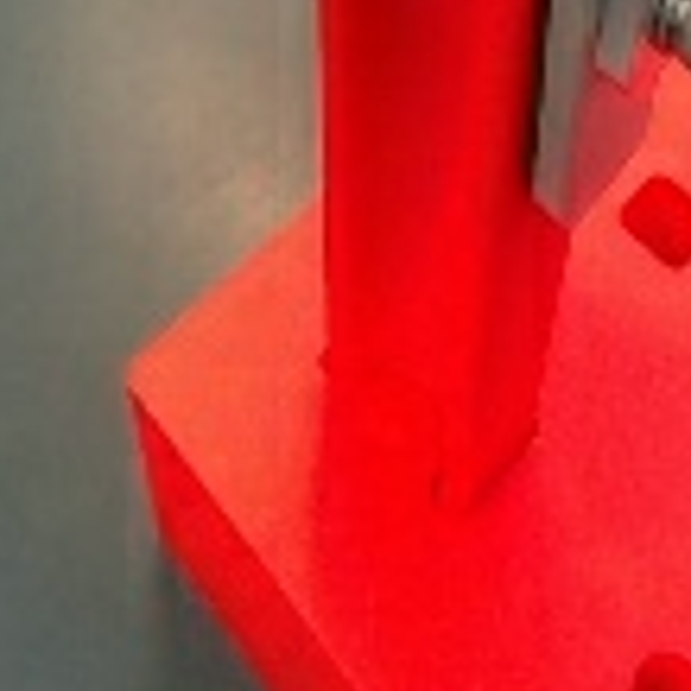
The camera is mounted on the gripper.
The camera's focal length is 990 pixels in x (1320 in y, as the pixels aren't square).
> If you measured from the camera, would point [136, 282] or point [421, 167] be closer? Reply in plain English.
Point [421, 167] is the nearer one.
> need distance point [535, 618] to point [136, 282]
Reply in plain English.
They're about 147 millimeters apart.
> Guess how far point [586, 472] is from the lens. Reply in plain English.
That's 193 millimeters.
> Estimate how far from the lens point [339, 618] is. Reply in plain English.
180 millimeters from the camera.
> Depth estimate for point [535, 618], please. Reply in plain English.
Somewhere near 179 millimeters.
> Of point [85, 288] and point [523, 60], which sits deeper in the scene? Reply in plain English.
Probably point [85, 288].
